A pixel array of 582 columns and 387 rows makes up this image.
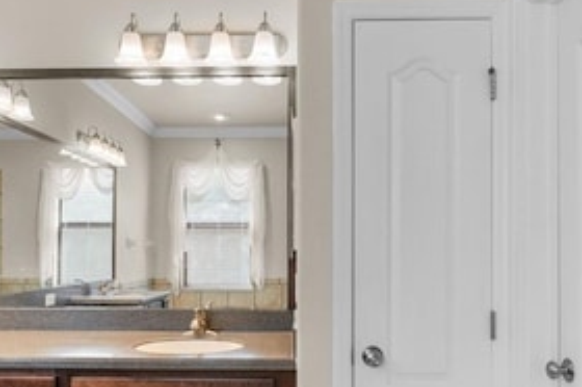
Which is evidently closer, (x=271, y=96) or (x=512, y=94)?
(x=512, y=94)

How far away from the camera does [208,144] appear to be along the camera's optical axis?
2.85 metres

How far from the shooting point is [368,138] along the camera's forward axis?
6.71 feet

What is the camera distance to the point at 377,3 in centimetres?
208

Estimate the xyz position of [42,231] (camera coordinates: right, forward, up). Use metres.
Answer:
(-1.14, 2.87, -0.18)

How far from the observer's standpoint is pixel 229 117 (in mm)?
2862

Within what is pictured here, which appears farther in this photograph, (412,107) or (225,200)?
(225,200)

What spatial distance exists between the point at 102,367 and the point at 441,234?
124 cm

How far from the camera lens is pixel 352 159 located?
2037mm

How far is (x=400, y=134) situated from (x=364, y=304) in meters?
0.56

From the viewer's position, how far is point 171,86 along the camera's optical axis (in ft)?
9.51

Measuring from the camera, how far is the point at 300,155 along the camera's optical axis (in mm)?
2036

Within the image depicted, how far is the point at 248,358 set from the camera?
214 centimetres

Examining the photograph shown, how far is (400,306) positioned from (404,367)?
0.64 feet

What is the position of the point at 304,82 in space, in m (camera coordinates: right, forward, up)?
(0.04, 2.06, 0.35)

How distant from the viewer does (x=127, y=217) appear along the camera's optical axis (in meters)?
2.88

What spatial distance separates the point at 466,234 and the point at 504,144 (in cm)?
30

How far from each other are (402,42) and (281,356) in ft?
3.68

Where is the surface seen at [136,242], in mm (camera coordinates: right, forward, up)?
(-710, 2866, -230)

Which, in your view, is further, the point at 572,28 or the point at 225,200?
the point at 225,200

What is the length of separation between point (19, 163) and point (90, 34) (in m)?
0.67
